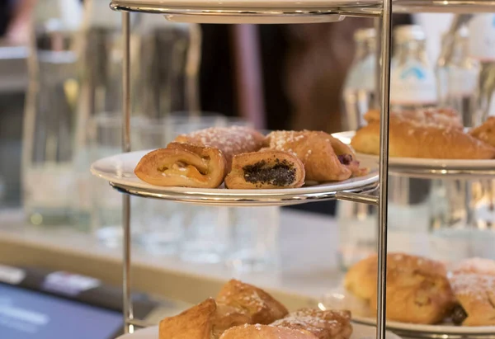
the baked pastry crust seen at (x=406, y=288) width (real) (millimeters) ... 59
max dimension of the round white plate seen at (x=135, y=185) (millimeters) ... 210
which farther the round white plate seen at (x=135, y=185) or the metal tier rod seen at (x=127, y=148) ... metal tier rod
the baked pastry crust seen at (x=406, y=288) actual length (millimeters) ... 97
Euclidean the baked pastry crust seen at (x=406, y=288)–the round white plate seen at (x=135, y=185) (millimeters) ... 298
